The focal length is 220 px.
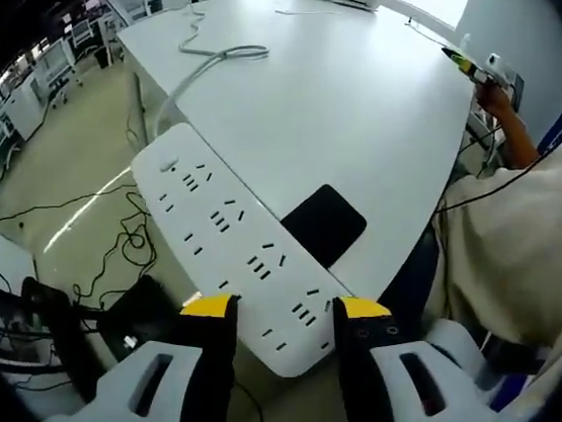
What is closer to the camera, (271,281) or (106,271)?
(271,281)

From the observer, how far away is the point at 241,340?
115 mm

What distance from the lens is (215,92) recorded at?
22.3 cm

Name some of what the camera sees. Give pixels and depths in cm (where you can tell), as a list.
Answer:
- seated person [536, 209]
- white power strip [237, 245]: 13.8 cm
- pale grey cable [209, 61]
- white table [348, 98]: 23.8 cm

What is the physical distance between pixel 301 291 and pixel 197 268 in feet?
0.227

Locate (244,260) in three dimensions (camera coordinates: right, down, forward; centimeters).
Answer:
(-2.3, 3.2, 13.4)

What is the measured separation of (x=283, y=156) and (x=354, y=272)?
0.381 ft

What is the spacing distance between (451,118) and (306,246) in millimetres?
360

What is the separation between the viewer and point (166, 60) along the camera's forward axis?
268 mm

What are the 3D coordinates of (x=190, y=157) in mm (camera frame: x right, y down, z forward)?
(-76, -44, 164)

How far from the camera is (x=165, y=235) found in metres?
0.139

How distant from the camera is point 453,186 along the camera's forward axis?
38.3 cm

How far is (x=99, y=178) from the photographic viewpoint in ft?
3.201

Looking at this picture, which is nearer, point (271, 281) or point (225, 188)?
point (271, 281)

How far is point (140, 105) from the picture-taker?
72.3 centimetres

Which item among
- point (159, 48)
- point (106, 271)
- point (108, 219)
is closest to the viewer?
point (159, 48)

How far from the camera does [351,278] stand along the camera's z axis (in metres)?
0.147

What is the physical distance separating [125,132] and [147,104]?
0.264m
